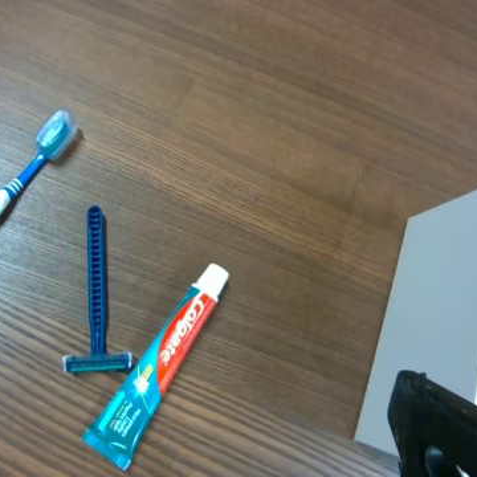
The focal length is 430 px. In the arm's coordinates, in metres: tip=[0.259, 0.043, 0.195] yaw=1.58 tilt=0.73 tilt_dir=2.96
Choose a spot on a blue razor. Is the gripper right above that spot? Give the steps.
Blue razor: at (101, 362)
Where the gripper would land: (133, 367)
Error right in the picture ≈ -0.021 m
Error up in the picture ≈ 0.003 m
Picture right, in the arm's axes = (cos(yaw), sin(yaw)) = (cos(1.58), sin(1.58)) = (-0.009, 1.000)
Picture up, in the arm's axes = (-sin(yaw), cos(yaw)) = (-1.000, -0.009)
Move = error right × picture right + error up × picture up = -0.021 × (-0.009, 1.000) + 0.003 × (-1.000, -0.009) = (-0.003, -0.021) m
New position = tip + move = (0.259, 0.043) + (-0.003, -0.021) = (0.256, 0.022) m
Distance to move = √((-0.003)² + (-0.021)²) = 0.021 m
Lined up (within 0.02 m)? 0.021 ≥ 0.02, so no
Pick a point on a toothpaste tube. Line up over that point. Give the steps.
Toothpaste tube: at (113, 435)
Where the gripper would land: (133, 367)
Error right in the picture ≈ -0.011 m
Error up in the picture ≈ -0.042 m
Picture right, in the arm's axes = (cos(yaw), sin(yaw)) = (cos(1.58), sin(1.58)) = (-0.009, 1.000)
Picture up, in the arm's axes = (-sin(yaw), cos(yaw)) = (-1.000, -0.009)
Move = error right × picture right + error up × picture up = -0.011 × (-0.009, 1.000) + (-0.042) × (-1.000, -0.009) = (0.042, -0.011) m
New position = tip + move = (0.259, 0.043) + (0.042, -0.011) = (0.301, 0.032) m
Distance to move = √(0.042² + (-0.011)²) = 0.043 m
Lined up before the move (within 0.02 m)? 0.043 ≥ 0.02, so no
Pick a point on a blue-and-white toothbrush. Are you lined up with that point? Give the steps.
Blue-and-white toothbrush: at (57, 133)
Where the gripper would land: (133, 367)
Error right in the picture ≈ -0.061 m
Error up in the picture ≈ 0.159 m
Picture right, in the arm's axes = (cos(yaw), sin(yaw)) = (cos(1.58), sin(1.58)) = (-0.009, 1.000)
Picture up, in the arm's axes = (-sin(yaw), cos(yaw)) = (-1.000, -0.009)
Move = error right × picture right + error up × picture up = -0.061 × (-0.009, 1.000) + 0.159 × (-1.000, -0.009) = (-0.158, -0.062) m
New position = tip + move = (0.259, 0.043) + (-0.158, -0.062) = (0.101, -0.019) m
Distance to move = √((-0.158)² + (-0.062)²) = 0.170 m
Lined up (within 0.02 m)? 0.170 ≥ 0.02, so no
